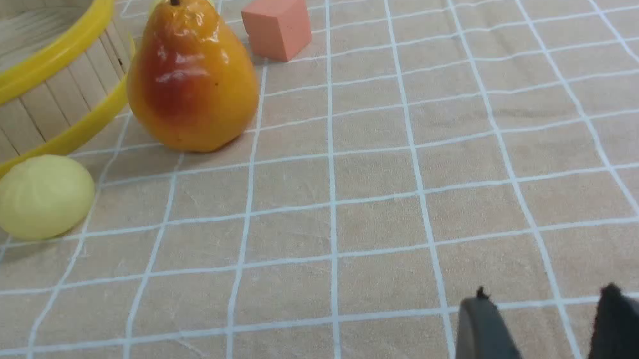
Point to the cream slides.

can't see any cream slides

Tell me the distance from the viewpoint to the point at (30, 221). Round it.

32cm

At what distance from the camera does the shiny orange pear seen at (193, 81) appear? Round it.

32cm

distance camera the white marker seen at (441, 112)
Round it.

not in the image

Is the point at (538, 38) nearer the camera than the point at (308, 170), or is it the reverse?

the point at (308, 170)

